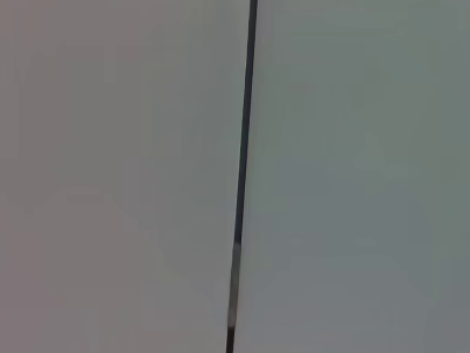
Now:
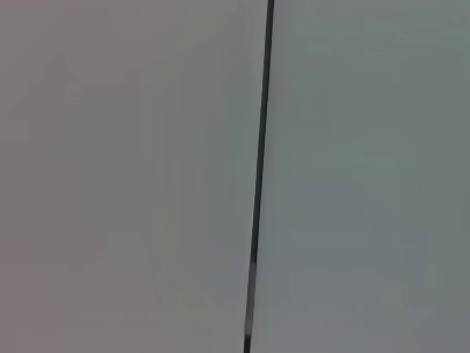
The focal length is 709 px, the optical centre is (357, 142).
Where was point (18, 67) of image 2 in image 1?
out of view
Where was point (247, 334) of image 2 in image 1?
[231, 326]
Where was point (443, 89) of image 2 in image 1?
[451, 52]
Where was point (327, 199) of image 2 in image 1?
[320, 176]
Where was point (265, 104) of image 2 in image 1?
[250, 69]
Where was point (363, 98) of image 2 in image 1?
[361, 62]
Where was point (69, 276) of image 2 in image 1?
[28, 263]
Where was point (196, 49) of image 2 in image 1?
[171, 6]
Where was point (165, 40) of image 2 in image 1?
out of view
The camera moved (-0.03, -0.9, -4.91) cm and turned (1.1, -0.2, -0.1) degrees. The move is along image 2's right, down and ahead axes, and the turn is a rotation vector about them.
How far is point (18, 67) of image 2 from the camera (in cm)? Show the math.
Match in image 1: out of view, so can't triangulate
Estimated depth ≈ 40.8 cm
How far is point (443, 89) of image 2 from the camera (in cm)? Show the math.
Match in image 1: (451, 52)
Lens distortion: small
Corrected for the turn = (451, 52) rotated by (-1.1, 0.2, 0.1) degrees = (453, 66)
Shift in y = 66 - 89 = -23 px
Pixels from centre = 66 - 142 = -76 px
Depth = (focal length × move down - pixels from centre × move ahead) / shift = (709 × (-0.9) - (-76) × (-4.91)) / (-23) = (-638.1 - 373.16) / (-23) = -1011.26 / (-23) = 44.0 cm
